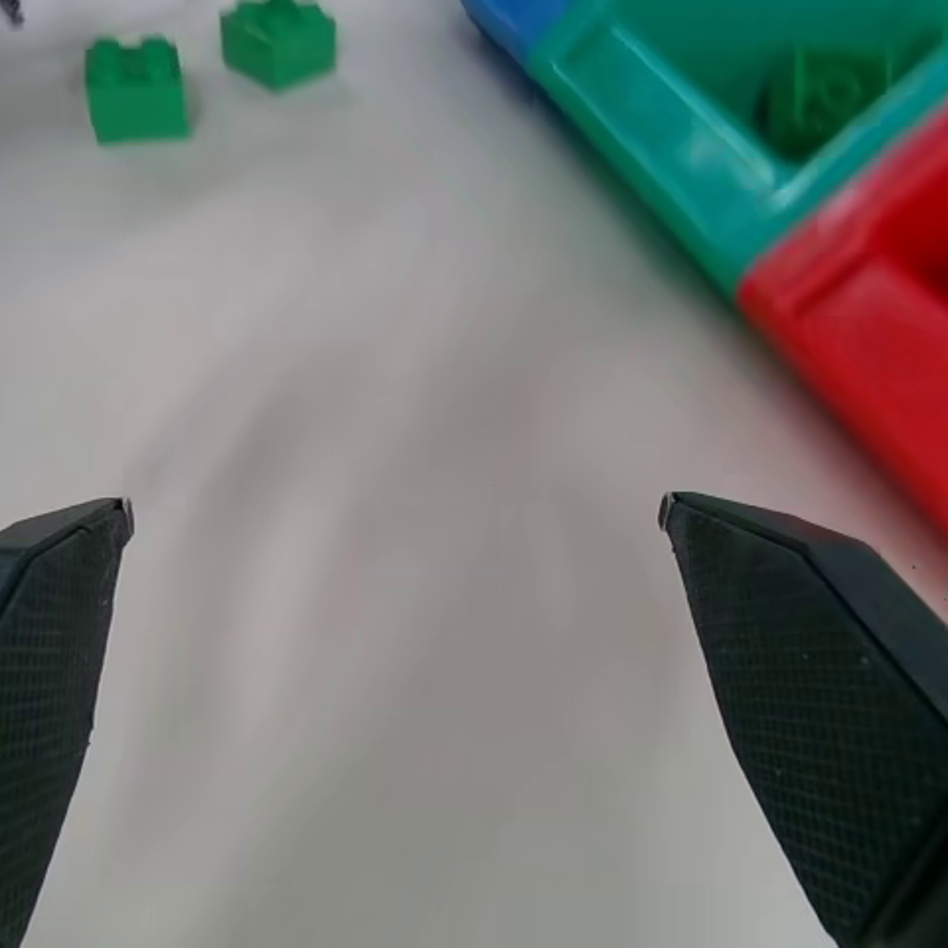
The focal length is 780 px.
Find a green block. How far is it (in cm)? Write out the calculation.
Pixel: (135, 93)
Edge pixels: (133, 46), (139, 141)
Size in the image = sqrt((139 - 133)**2 + (141 - 46)**2) = 95 px
True size ~ 3.1 cm
Distance from the camera = focal length * true size / size in the image = 780 * 3.1 / 95 = 25.5 cm
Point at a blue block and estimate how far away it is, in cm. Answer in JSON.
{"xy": [514, 38], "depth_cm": 25.8}
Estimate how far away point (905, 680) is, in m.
0.061
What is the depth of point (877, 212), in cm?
16.8
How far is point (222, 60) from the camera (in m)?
0.297
